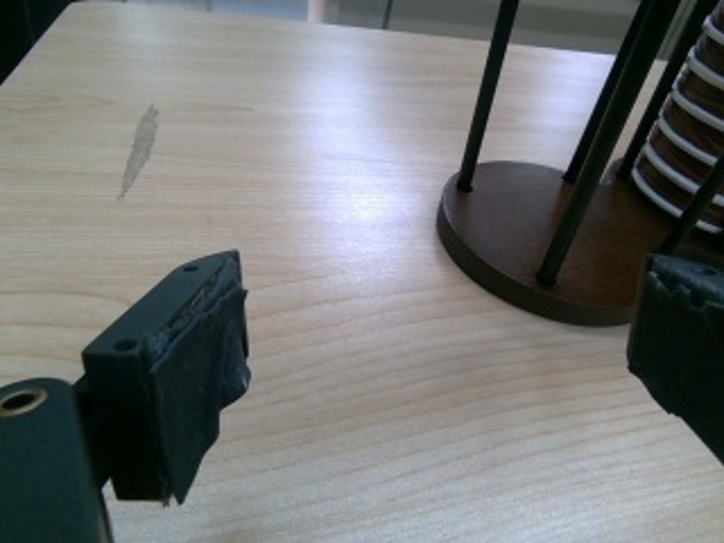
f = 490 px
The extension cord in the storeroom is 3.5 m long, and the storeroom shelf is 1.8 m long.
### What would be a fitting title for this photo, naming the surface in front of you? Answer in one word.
Tabletop

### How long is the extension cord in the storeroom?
The extension cord in the storeroom is 3.5 m long.

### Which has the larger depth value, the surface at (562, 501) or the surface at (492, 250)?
The more distant is the surface at (492, 250).

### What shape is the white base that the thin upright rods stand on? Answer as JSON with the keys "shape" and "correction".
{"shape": "rounded", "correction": "The base is dark brown, not white."}

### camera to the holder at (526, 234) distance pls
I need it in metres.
The depth is 0.204 meters.

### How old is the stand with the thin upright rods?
I can't tell the stand's age from the photo.

